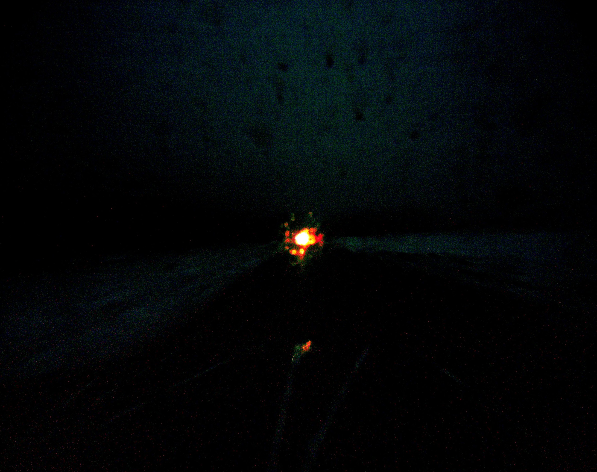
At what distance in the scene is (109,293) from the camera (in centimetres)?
1000

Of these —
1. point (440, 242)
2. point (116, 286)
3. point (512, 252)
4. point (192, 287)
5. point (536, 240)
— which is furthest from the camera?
point (440, 242)

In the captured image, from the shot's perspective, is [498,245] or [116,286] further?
[498,245]

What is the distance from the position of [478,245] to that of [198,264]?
89.4 feet

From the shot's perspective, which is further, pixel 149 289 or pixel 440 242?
pixel 440 242

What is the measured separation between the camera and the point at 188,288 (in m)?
8.95

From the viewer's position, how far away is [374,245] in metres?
30.2

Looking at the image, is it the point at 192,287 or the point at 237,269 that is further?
the point at 237,269

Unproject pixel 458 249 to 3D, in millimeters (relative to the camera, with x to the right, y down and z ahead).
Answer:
(13234, 890, 17411)

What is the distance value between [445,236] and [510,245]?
2460cm

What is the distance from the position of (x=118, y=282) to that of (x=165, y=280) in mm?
2900

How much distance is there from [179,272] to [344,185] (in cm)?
1817

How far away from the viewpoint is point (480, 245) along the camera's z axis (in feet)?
62.9

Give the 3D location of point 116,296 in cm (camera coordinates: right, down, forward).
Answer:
(-822, 259, 943)

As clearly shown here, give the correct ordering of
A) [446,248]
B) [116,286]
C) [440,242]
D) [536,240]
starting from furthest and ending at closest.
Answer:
[440,242] > [536,240] > [446,248] > [116,286]

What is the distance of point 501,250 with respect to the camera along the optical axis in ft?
47.5

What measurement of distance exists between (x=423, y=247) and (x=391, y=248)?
3.70 m

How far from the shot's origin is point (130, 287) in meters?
11.4

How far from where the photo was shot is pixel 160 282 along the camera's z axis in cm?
1228

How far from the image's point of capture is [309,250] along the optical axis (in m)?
24.9

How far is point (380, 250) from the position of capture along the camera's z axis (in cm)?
2302

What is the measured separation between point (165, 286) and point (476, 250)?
19.5 meters

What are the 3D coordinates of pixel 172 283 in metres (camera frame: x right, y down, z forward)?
(-7.17, 2.53, 11.83)
